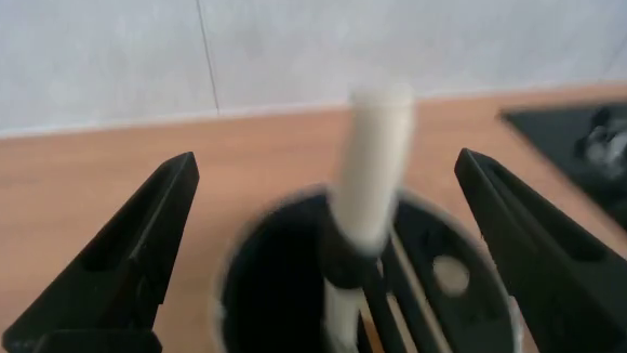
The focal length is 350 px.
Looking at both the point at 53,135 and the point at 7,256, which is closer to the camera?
the point at 7,256

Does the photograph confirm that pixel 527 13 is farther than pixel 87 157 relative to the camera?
Yes

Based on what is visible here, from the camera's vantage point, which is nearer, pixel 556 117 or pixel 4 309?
pixel 4 309

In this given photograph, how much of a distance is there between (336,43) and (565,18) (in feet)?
1.541

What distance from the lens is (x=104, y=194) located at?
0.476m

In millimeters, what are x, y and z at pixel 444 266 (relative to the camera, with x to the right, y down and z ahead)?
(67, 46, 181)

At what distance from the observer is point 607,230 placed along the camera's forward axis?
0.501m

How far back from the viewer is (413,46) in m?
0.676

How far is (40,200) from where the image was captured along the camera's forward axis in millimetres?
459

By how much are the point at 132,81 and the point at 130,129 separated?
0.281ft

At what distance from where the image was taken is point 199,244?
0.424m

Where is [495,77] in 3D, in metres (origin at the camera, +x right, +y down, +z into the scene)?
(0.393, -0.214, 0.771)

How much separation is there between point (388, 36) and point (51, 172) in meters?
0.599

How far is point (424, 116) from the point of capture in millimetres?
722

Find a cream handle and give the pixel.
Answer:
[374,162]

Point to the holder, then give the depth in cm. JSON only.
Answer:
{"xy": [282, 271], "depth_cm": 18.6}

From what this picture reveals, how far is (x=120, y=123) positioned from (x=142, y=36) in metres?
0.157

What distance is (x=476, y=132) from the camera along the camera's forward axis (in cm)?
68.4

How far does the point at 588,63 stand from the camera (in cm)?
80.4
